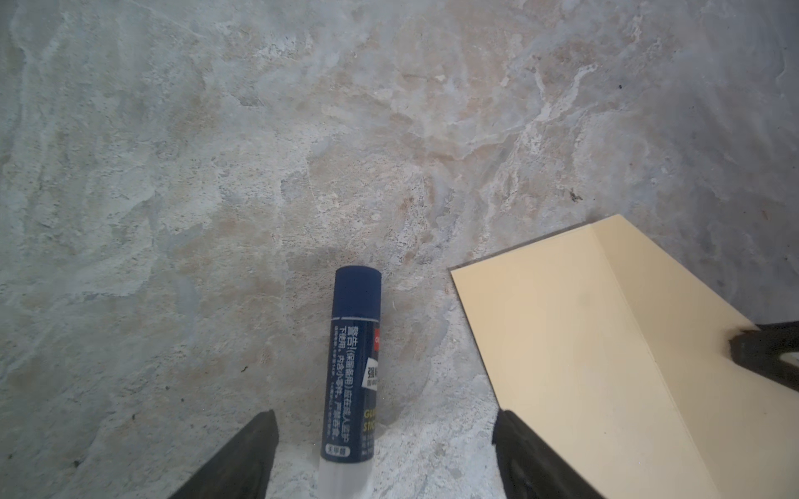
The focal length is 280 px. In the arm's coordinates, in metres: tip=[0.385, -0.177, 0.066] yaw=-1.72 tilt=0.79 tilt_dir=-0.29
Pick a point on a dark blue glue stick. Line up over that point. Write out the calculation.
Dark blue glue stick: at (353, 368)
Spot straight below the gripper: (372, 410)
Gap right in the image ≈ -0.010 m
Gap up in the image ≈ 0.017 m
Image right, in the arm's axes = (cos(yaw), sin(yaw)) = (cos(-1.72), sin(-1.72)) = (-0.149, -0.989)
Image up, in the arm's axes = (-sin(yaw), cos(yaw)) = (0.989, -0.149)
Move = gap right × image right + gap up × image up = -0.010 × (-0.149, -0.989) + 0.017 × (0.989, -0.149) = (0.018, 0.007) m
New position = tip + move = (0.385, -0.177) + (0.018, 0.007) = (0.403, -0.170) m
Length of the move = √(0.018² + 0.007²) = 0.019 m
Lined up already (within 0.02 m)? 0.019 < 0.02, so yes
